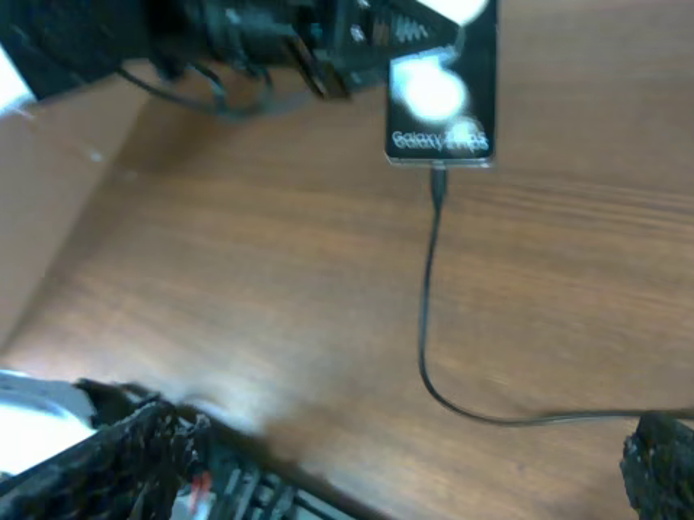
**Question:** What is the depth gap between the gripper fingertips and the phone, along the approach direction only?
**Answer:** Roughly 25.4 cm ahead of the tips.

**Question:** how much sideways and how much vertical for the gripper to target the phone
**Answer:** 2.1 cm right and 5.1 cm up in the gripper's own frame.

